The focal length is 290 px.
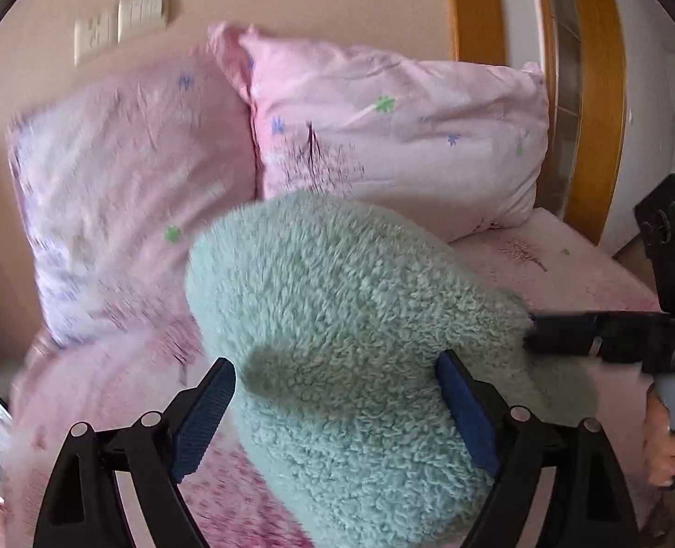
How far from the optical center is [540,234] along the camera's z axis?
47.0cm

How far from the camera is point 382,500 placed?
75 millimetres

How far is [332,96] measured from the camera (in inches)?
10.88

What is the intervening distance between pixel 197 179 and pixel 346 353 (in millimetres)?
295

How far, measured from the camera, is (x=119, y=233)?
10.63 inches

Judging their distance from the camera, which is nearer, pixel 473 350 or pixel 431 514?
pixel 431 514

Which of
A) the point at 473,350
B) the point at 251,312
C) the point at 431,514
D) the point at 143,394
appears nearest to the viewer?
the point at 431,514

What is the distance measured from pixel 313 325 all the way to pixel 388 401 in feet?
0.154

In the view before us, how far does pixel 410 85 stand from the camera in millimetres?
270

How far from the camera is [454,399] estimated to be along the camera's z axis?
3.53 inches

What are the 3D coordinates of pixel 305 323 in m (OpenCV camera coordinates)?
(-0.014, 0.022, 0.126)

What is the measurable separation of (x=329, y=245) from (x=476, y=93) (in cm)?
31.3

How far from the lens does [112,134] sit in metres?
0.232

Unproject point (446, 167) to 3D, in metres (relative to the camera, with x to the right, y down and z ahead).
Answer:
(0.147, -0.145, 0.345)

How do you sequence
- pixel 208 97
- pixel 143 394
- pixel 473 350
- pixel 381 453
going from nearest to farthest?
pixel 381 453, pixel 473 350, pixel 143 394, pixel 208 97

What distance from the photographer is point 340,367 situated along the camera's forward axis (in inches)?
4.41

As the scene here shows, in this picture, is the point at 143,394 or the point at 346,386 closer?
the point at 346,386

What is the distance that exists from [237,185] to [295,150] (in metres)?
0.086

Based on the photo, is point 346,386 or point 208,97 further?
point 208,97

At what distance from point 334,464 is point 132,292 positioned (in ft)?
1.066

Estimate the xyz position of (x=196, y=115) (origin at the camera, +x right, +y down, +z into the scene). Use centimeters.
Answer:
(-17.0, -19.4, 27.7)

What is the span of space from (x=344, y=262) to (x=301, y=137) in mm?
248

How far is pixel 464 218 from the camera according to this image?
0.400 meters
